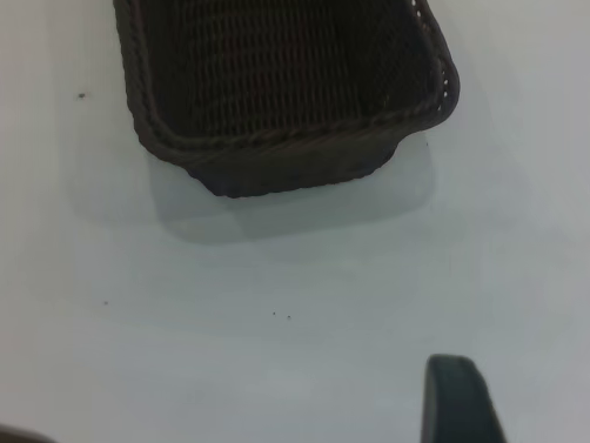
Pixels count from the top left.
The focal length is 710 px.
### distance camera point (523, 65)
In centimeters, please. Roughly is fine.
around 58 centimeters

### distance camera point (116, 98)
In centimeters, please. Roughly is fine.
around 54 centimeters

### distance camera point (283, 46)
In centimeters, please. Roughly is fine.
around 57 centimeters

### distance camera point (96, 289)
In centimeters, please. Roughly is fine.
around 46 centimeters

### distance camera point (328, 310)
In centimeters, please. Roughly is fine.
around 46 centimeters

